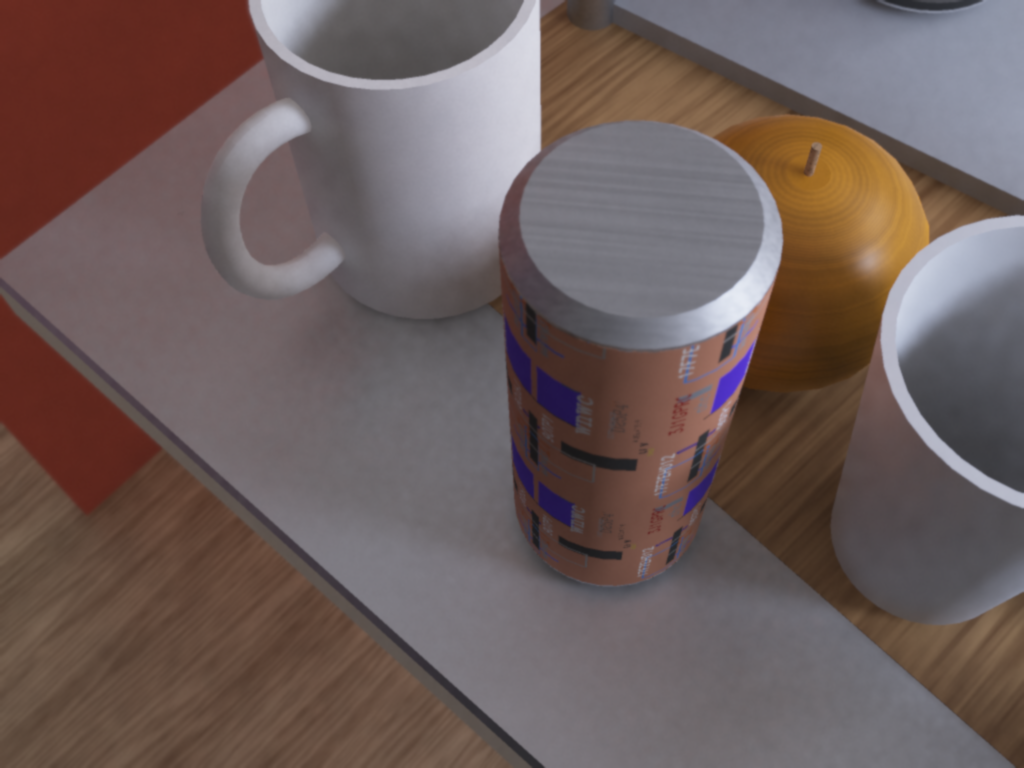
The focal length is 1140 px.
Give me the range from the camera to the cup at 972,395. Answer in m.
0.301 metres
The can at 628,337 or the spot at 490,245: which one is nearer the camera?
The can at 628,337
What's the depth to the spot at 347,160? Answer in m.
0.298 metres
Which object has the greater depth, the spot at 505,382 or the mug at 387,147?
The spot at 505,382
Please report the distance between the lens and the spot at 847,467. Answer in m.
0.288 metres
